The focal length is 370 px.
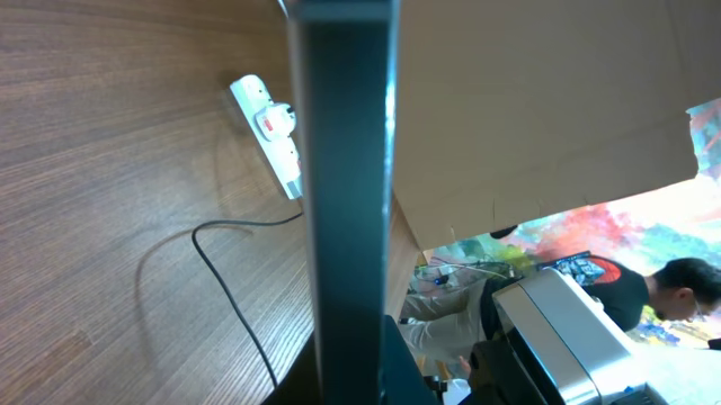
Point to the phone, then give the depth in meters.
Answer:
(343, 192), 0.046 meters

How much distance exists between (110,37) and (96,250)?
9.64 inches

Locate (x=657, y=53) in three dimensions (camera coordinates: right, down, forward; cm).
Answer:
(56.4, -28.6, 68.7)

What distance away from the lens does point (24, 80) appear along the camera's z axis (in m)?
0.322

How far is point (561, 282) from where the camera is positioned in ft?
0.400

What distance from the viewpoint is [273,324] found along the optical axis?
49.3 centimetres

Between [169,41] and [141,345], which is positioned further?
[169,41]

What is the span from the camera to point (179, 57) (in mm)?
485

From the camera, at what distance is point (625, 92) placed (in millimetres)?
730

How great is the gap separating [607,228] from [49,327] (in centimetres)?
262.0

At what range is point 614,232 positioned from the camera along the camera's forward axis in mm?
2217

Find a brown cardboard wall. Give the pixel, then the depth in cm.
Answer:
(530,101), 79.1 cm

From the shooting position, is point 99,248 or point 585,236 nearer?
point 99,248

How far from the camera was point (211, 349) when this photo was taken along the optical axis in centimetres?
40.4

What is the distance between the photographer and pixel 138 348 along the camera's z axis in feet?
1.115

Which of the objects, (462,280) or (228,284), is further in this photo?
(462,280)

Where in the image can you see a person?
(687, 295)

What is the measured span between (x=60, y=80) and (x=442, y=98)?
698 millimetres

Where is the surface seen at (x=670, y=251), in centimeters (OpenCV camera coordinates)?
(184.0, 28.4, 214.5)

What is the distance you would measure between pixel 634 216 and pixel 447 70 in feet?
6.527
